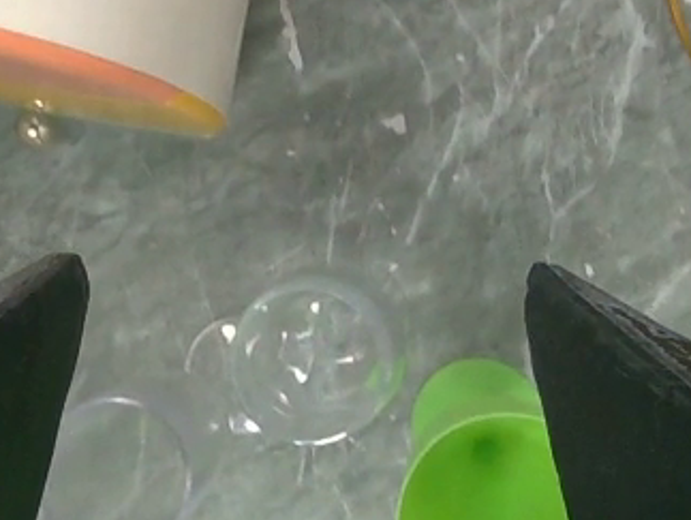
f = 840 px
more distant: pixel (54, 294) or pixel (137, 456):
pixel (137, 456)
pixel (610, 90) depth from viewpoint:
47 cm
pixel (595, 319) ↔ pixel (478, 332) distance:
36 cm
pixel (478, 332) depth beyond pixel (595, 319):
36 cm
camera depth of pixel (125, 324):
50 cm
